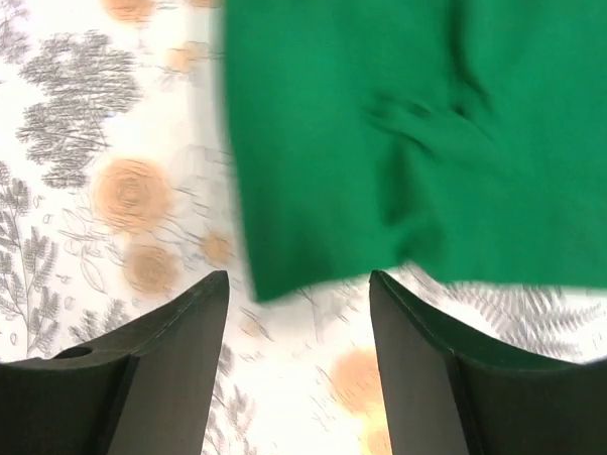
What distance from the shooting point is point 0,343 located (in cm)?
21.8

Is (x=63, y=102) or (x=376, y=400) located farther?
(x=376, y=400)

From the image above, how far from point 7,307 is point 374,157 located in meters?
0.22

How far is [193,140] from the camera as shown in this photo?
216 mm

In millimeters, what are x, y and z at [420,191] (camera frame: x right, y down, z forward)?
(65, -20, 221)

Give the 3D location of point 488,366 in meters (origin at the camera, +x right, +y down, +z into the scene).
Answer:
(0.029, 0.022, 0.062)

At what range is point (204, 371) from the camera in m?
0.11

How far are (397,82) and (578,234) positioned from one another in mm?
138

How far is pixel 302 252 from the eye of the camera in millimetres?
219

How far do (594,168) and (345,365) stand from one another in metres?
0.18

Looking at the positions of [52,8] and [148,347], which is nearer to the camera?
[148,347]

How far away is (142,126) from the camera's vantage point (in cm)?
21.4

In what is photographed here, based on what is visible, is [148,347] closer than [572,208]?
Yes

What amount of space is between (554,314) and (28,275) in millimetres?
305

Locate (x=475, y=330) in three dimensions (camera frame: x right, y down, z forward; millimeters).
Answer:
(39, 23, 89)

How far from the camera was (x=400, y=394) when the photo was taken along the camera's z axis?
0.10m

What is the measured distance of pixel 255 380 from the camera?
229 mm

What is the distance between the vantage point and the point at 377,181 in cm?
21.9

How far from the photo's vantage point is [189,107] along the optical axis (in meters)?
0.21

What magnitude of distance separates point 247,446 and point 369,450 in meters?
0.07

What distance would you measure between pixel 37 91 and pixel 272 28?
0.425 ft
